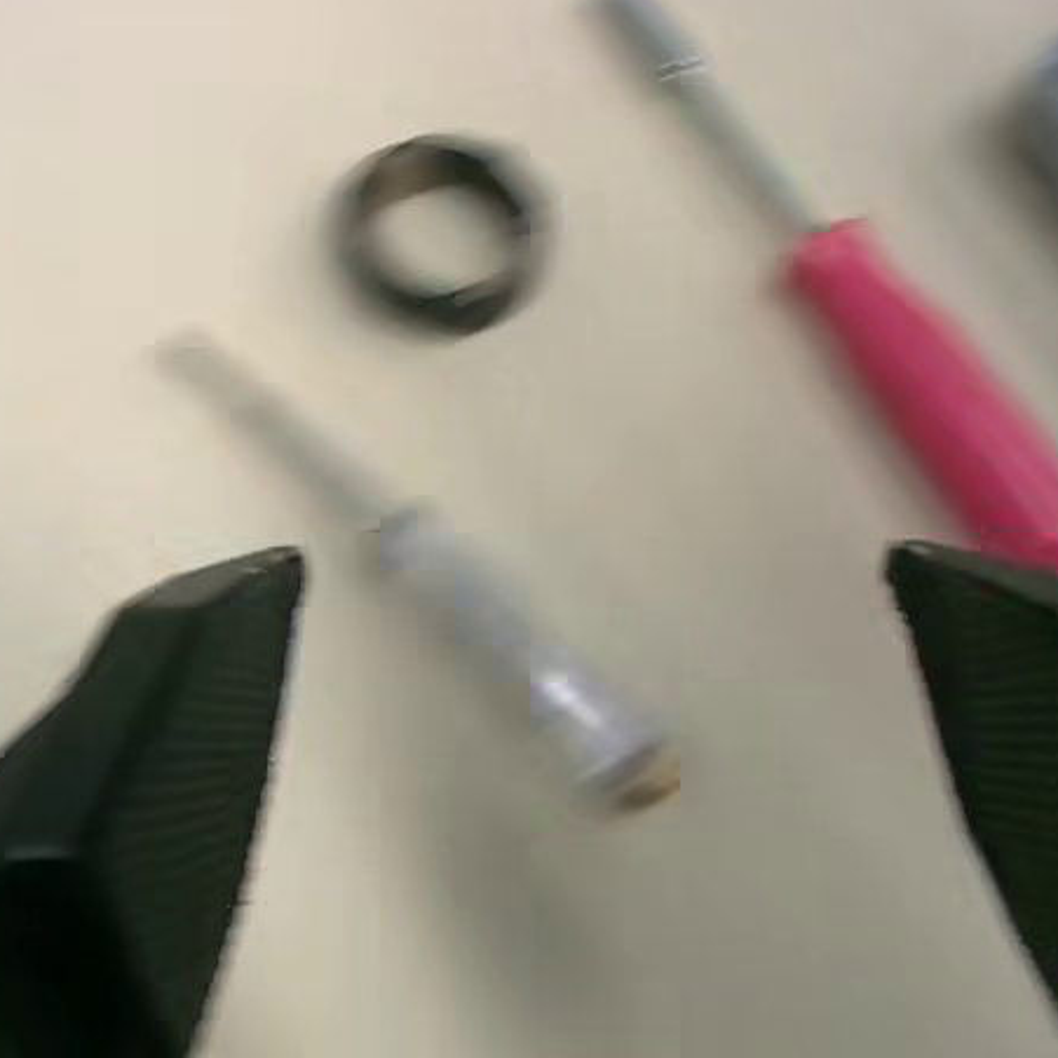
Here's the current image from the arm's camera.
The black tape roll is roughly 43 millimeters across.
Between the black tape roll and the small silver screwdriver near (620, 754), the more distant from the lens is the black tape roll.
